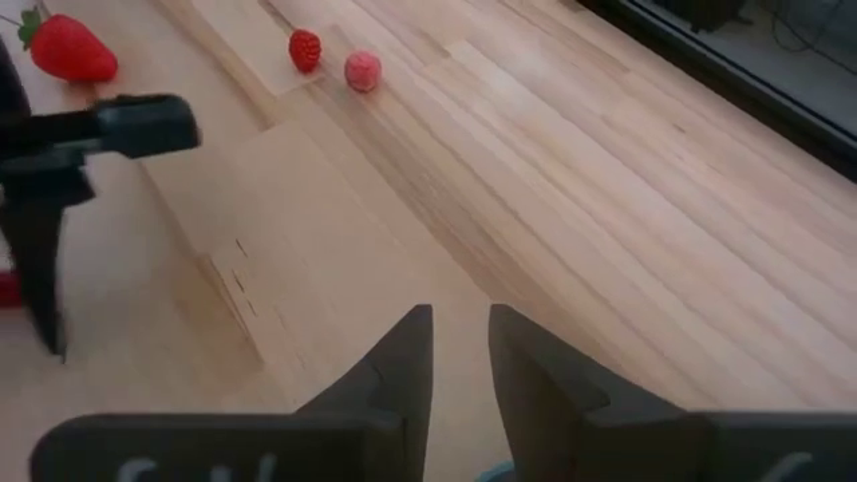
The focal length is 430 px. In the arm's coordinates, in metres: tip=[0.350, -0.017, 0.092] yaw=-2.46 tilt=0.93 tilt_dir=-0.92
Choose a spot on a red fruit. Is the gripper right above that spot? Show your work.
Red fruit: at (304, 44)
Where the gripper would land: (439, 407)
Gap right in the picture ≈ -0.091 m
Gap up in the picture ≈ 0.236 m
Picture right, in the arm's axes = (cos(yaw), sin(yaw)) = (cos(-2.46), sin(-2.46)) = (-0.777, -0.630)
Picture up, in the arm's axes = (-sin(yaw), cos(yaw)) = (0.630, -0.777)
Move = gap right · picture right + gap up · picture up = -0.091 · (-0.777, -0.630) + 0.236 · (0.630, -0.777) = (0.219, -0.126) m
Goal = tip + move = (0.350, -0.017) + (0.219, -0.126) = (0.569, -0.143) m
Length of the move = √(0.219² + (-0.126)²) = 0.253 m
Lined up (within 0.02 m)? 0.253 ≥ 0.02, so no
